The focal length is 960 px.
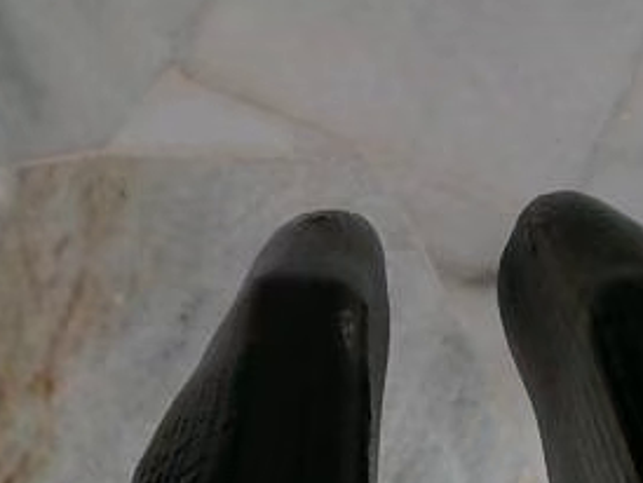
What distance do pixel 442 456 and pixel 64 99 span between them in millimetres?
390

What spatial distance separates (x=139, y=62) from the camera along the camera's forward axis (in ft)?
2.38

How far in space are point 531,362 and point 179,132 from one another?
0.65 metres

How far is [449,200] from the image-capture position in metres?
0.67

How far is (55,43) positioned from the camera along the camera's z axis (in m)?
0.74

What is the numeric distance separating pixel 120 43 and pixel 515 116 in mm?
304

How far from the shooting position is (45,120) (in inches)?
29.38

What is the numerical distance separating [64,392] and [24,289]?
3.36 inches

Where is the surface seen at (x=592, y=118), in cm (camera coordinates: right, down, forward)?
(18.8, -8.5, 64.7)

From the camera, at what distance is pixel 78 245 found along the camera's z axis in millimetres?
740

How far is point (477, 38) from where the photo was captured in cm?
66.6

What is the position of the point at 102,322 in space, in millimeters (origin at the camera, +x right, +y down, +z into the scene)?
(-165, 61, 737)

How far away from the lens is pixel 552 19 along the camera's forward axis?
0.65m

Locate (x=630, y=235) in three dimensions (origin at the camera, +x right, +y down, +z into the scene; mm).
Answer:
(28, -1, 85)

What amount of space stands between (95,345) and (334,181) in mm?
223

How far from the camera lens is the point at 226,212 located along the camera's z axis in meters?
0.71

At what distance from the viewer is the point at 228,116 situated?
70.7 cm
